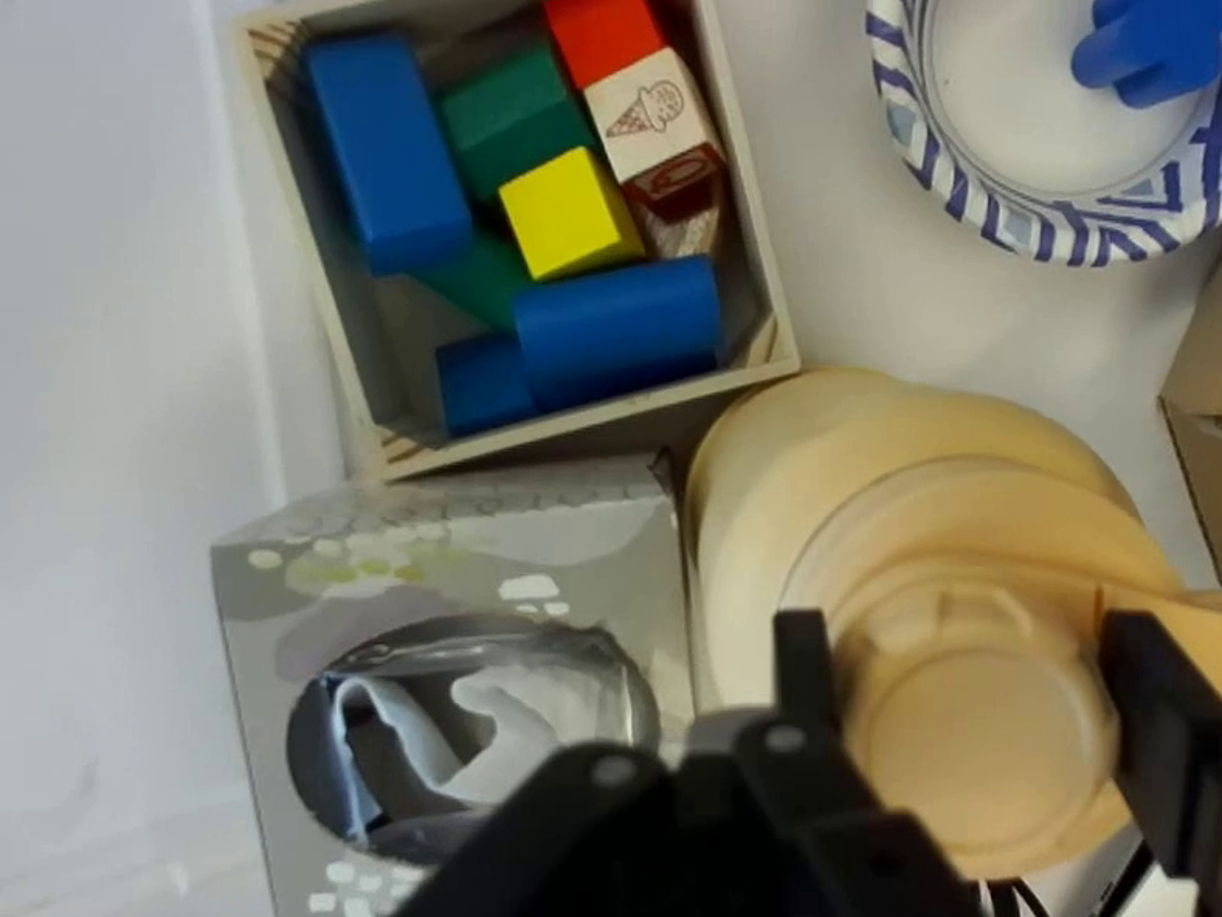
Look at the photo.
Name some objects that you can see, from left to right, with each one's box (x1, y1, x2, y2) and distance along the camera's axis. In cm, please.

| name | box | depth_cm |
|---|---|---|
| blue block | [304, 34, 471, 275] | 33.1 |
| green block | [416, 228, 532, 332] | 36.5 |
| blue plastic object | [436, 334, 541, 438] | 37.6 |
| green block | [437, 42, 592, 202] | 33.7 |
| yellow block | [499, 147, 645, 281] | 34.5 |
| blue plastic object | [513, 256, 721, 413] | 34.6 |
| ice cream wooden block | [585, 48, 724, 205] | 33.7 |

